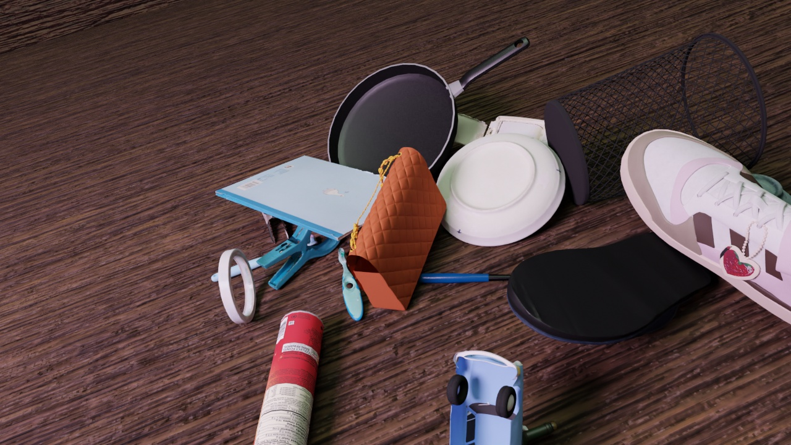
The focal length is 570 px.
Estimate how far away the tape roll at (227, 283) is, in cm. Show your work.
Edge pixels: (230, 249), (244, 323)
True size parallel to the image plane ≈ 9.4 cm
Size in pixels = √((244 − 230)² + (323 − 249)²) = 75 px
Depth = focal length × true size / size in pixels = 570 × 9.4 / 75 = 71.4 cm
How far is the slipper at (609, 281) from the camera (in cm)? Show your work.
Edge pixels: (512, 311), (710, 272)
True size parallel to the image plane ≈ 20.8 cm
Size in pixels = √((710 − 512)² + (311 − 272)²) = 202 px
Depth = focal length × true size / size in pixels = 570 × 20.8 / 202 = 58.7 cm
